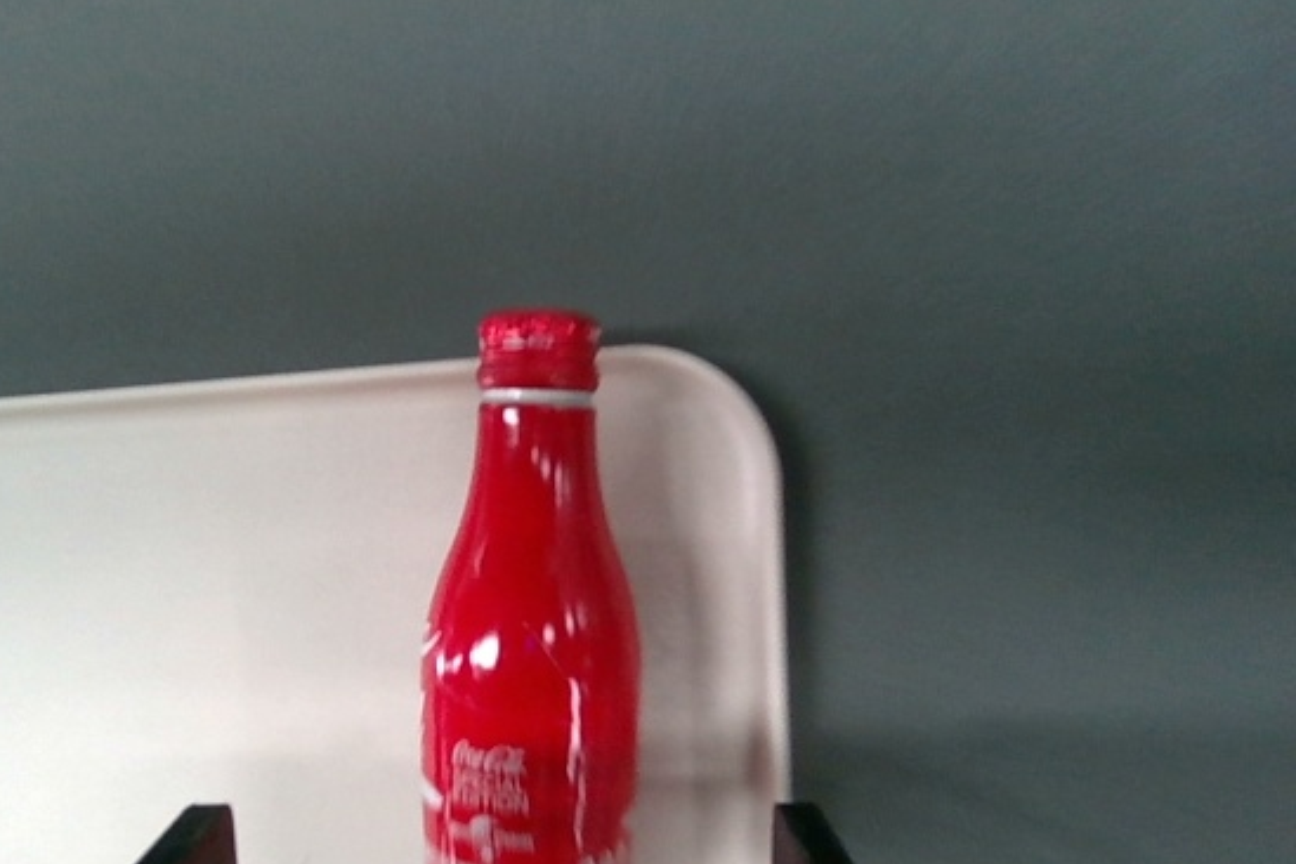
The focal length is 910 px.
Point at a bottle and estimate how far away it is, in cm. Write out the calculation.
Location: (532, 643)
Edge pixels: (423, 692), (638, 693)
Apparent size = sqrt((638 - 423)^2 + (693 - 692)^2) = 215 px
True size ≈ 5.0 cm
Depth = focal length * true size / apparent size = 910 * 5.0 / 215 = 21.2 cm
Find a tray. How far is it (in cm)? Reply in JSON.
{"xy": [81, 614], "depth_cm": 29.9}
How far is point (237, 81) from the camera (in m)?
0.280
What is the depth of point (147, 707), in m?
0.293
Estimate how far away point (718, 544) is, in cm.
24.4
